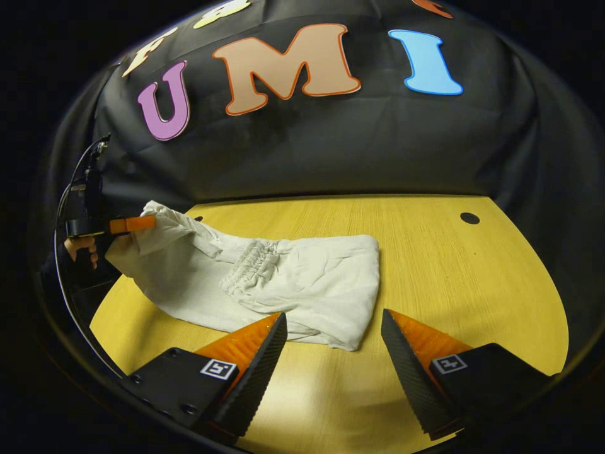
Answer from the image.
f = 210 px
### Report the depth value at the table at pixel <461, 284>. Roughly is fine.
0.25 metres

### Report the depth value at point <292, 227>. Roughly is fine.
0.53 metres

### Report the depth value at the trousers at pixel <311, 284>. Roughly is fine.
0.31 metres

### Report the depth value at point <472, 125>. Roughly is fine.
0.32 metres

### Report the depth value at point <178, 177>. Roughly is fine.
0.67 metres

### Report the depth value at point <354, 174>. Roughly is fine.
0.54 metres

